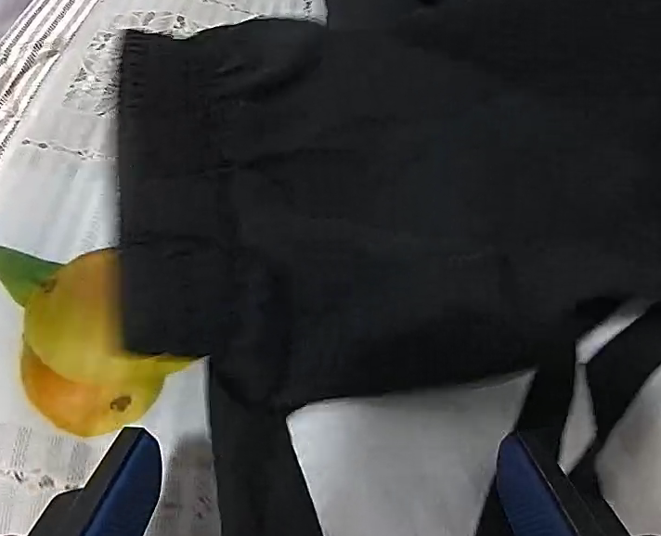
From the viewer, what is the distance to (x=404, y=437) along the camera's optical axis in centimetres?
13.4

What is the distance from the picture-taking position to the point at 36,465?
11.9 cm

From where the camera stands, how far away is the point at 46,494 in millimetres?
115

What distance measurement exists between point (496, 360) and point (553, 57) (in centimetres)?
11.7

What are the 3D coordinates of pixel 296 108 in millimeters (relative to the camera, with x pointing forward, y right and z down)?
(171, -10, -49)

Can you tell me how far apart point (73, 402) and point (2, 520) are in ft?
0.118

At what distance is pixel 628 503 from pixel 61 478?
0.147m

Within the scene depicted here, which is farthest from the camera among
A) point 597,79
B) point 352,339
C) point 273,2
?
point 273,2

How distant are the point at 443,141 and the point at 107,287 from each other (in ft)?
0.354

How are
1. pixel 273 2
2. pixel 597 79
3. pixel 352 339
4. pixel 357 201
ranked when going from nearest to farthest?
pixel 352 339 < pixel 357 201 < pixel 597 79 < pixel 273 2

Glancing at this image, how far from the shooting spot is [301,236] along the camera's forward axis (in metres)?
0.150

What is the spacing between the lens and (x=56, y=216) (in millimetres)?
168

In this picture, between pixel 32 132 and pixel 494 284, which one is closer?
pixel 494 284

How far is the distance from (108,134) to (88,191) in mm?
31

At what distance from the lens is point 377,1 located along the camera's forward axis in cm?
24.3

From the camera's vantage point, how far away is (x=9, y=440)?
0.398 feet

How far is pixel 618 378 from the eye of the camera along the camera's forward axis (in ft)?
0.516

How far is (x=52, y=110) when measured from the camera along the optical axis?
0.654ft

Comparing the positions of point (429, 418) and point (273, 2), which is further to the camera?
point (273, 2)

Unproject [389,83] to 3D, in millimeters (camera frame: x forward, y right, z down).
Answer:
(183, 19, -61)

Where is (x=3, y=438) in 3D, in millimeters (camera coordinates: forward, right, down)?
(122, -81, 42)

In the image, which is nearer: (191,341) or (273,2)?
(191,341)

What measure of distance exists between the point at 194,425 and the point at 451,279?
0.074 m
